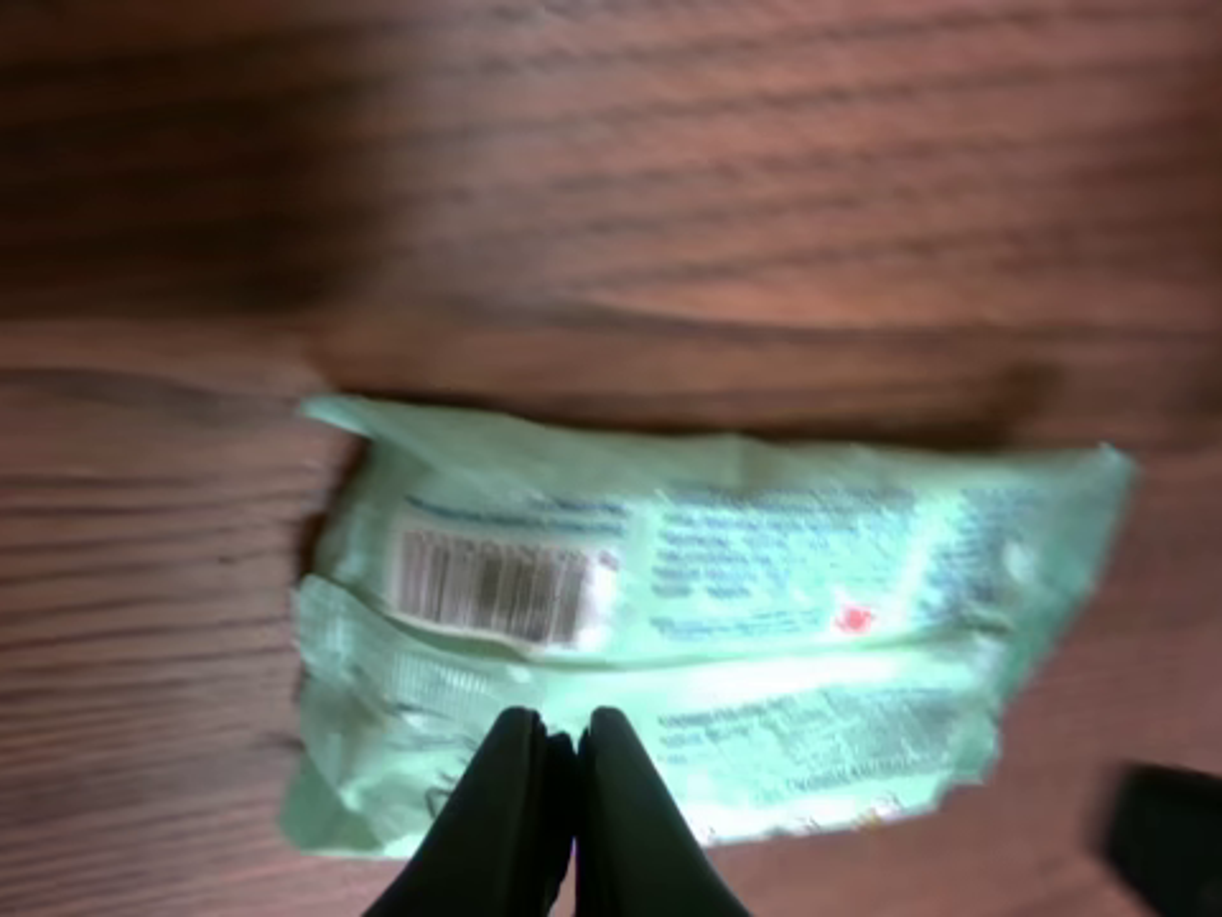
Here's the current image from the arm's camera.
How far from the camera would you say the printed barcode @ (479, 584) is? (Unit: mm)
Roughly 107 millimetres

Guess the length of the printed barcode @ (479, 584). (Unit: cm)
Roughly 2.5 centimetres

